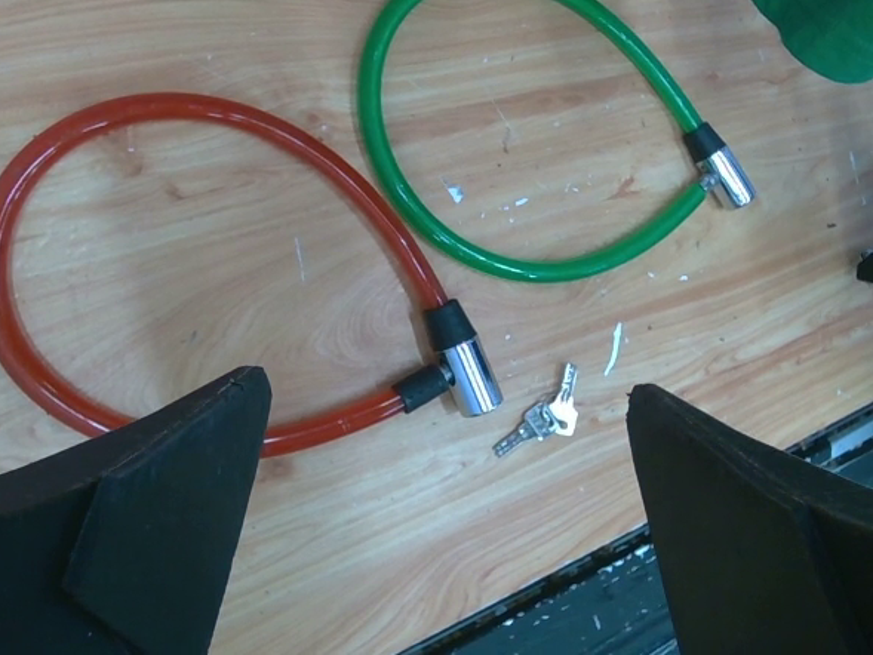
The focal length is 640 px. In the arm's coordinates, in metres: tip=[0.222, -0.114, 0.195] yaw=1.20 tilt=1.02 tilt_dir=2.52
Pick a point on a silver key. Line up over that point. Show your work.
Silver key: at (553, 417)
Spot straight below the gripper: (311, 372)
Error right in the picture ≈ 0.137 m
Error up in the picture ≈ -0.023 m
Picture right, in the arm's axes = (cos(yaw), sin(yaw)) = (cos(1.20), sin(1.20)) = (0.362, 0.932)
Picture up, in the arm's axes = (-sin(yaw), cos(yaw)) = (-0.932, 0.362)
Move = error right × picture right + error up × picture up = 0.137 × (0.362, 0.932) + (-0.023) × (-0.932, 0.362) = (0.071, 0.119) m
Target = tip + move = (0.222, -0.114) + (0.071, 0.119) = (0.293, 0.005) m
Distance to move = √(0.071² + 0.119²) = 0.139 m
Already lined up (within 0.02 m)? 0.139 ≥ 0.02, so no
